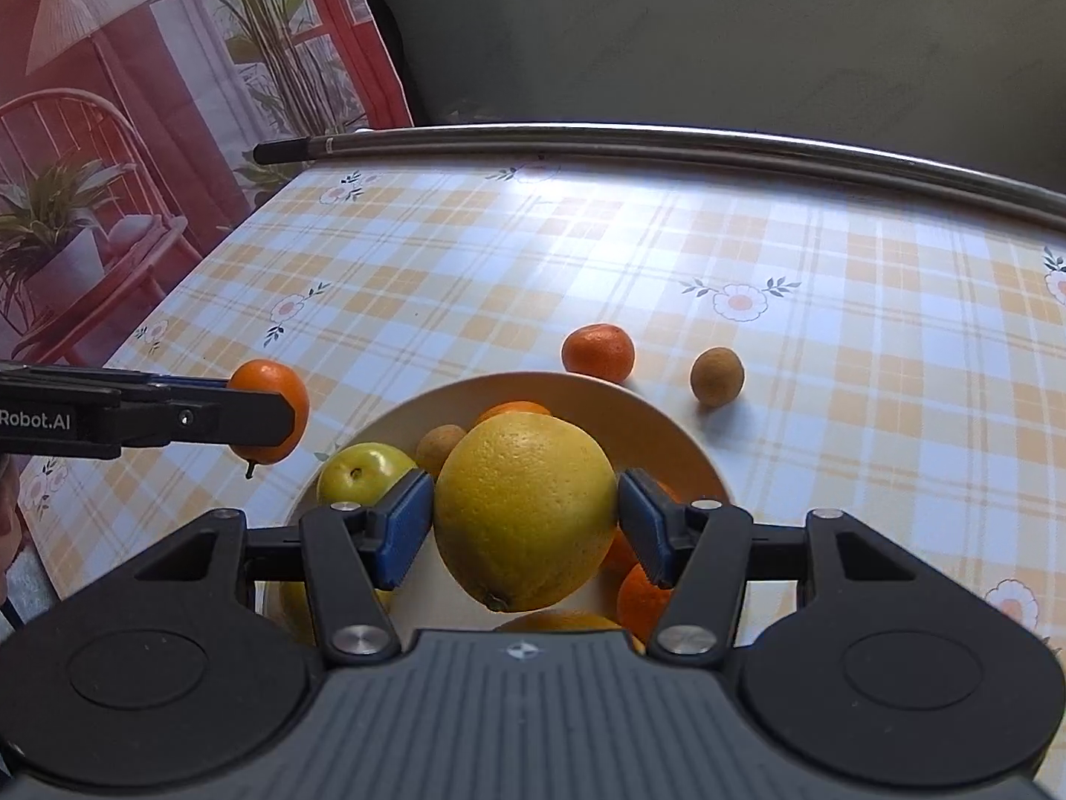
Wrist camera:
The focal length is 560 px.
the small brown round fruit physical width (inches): 1.0
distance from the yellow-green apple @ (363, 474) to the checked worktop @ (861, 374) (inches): 9.3
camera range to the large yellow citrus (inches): 4.8
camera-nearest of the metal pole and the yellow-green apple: yellow-green apple
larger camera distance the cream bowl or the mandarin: mandarin
